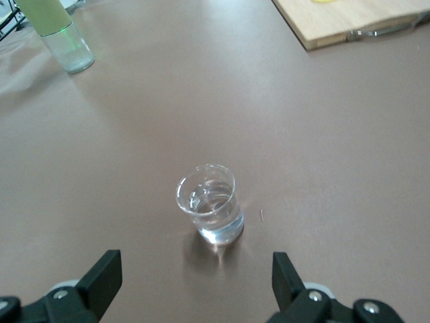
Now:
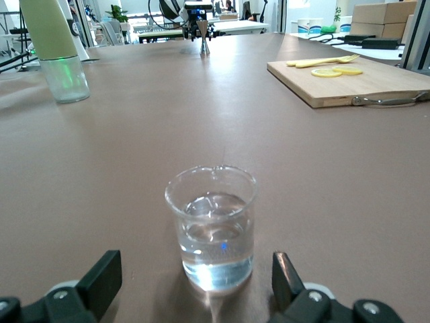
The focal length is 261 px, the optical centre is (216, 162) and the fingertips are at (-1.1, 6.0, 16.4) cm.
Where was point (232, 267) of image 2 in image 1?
[229, 227]
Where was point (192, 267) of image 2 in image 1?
[202, 231]
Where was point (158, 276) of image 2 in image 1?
[181, 236]
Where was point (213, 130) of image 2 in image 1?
[214, 92]
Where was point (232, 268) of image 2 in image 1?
[229, 227]
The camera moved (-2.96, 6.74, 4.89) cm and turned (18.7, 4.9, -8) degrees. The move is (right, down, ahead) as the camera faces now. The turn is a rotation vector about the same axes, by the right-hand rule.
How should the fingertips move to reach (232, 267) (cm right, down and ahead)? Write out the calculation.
Same point in image 1: (229, 227)
Lens distortion: small
With the camera's turn undone = (229, 227) rotated by (-18.7, -4.9, 8) degrees = (190, 329)
Shift in y = 329 − 267 = 62 px
Pixels from centre = 329 − 162 = 167 px
Depth = (focal length × move down − pixels from centre × move ahead) / shift = (261 × 6.74 − 167 × 4.89) / 62 = (1759.14 − 816.63) / 62 = 942.51 / 62 = 15.2 cm
Right of the camera = (x − centre x) × depth / focal length = (232 − 216) × 15.2 / 261 = 0.9 cm
Down from the camera = (y − centre y) × depth / focal length = (267 − 162) × 15.2 / 261 = 6.1 cm
Offset = (right, down, depth) − fingertips = (0.9, 6.1, 15.2) − (-1.1, 6.0, 16.4) = (2.0, 0.1, -1.2) cm
Is that point where the fingertips would close? maybe
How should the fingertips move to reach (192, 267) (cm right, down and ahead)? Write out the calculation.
Same point in image 1: (202, 231)
Lens distortion: small
With the camera's turn undone = (202, 231) rotated by (-18.7, -4.9, 8) degrees = (157, 331)
Shift in y = 331 − 267 = 64 px
Pixels from centre = 331 − 162 = 169 px
Depth = (focal length × move down − pixels from centre × move ahead) / shift = (261 × 6.74 − 169 × 4.89) / 64 = (1759.14 − 826.41) / 64 = 932.73 / 64 = 14.6 cm
Right of the camera = (x − centre x) × depth / focal length = (192 − 216) × 14.6 / 261 = -1.3 cm
Down from the camera = (y − centre y) × depth / focal length = (267 − 162) × 14.6 / 261 = 5.9 cm
Offset = (right, down, depth) − fingertips = (-1.3, 5.9, 14.6) − (-1.1, 6.0, 16.4) = (-0.2, -0.1, -1.8) cm
Is that point where the fingertips would close? yes
